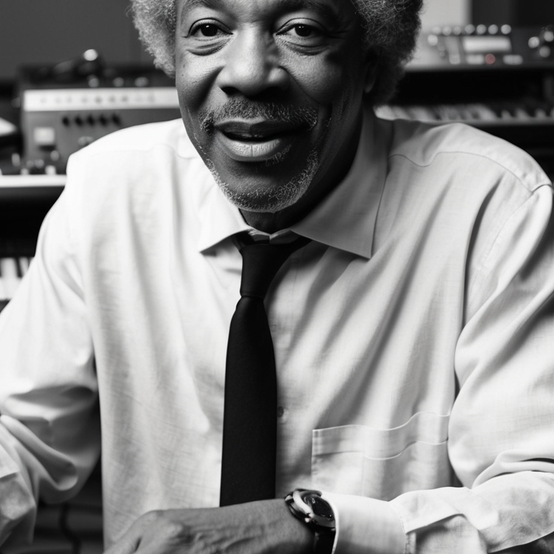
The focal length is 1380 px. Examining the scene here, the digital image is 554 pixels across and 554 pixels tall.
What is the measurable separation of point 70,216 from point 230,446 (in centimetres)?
35

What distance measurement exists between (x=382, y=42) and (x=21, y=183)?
0.95m

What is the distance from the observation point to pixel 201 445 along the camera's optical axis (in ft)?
5.39

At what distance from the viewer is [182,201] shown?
1.67m

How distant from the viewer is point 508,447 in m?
1.46

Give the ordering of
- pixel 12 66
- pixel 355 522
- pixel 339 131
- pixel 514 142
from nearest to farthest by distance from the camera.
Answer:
pixel 355 522
pixel 339 131
pixel 514 142
pixel 12 66

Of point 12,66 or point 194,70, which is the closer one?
point 194,70

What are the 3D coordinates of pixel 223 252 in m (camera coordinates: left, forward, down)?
(0.06, 1.63, -0.03)

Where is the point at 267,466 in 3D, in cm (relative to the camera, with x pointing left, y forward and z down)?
(1, 153, 21)

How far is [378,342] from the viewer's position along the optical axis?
158 centimetres

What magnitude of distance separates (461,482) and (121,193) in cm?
53

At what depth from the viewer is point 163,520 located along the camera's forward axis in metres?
1.16

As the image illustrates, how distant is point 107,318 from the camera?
5.41 feet

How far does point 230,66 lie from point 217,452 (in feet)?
1.52

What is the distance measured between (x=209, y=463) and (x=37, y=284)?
0.30 meters

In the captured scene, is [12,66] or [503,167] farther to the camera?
[12,66]

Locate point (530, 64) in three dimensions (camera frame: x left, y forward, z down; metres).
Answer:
(-0.52, 2.84, -0.44)

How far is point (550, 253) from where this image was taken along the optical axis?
156 cm

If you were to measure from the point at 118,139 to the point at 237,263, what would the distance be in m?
0.24

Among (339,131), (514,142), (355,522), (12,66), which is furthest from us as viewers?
(12,66)

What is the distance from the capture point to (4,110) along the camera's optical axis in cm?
411

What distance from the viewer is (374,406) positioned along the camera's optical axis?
1587mm
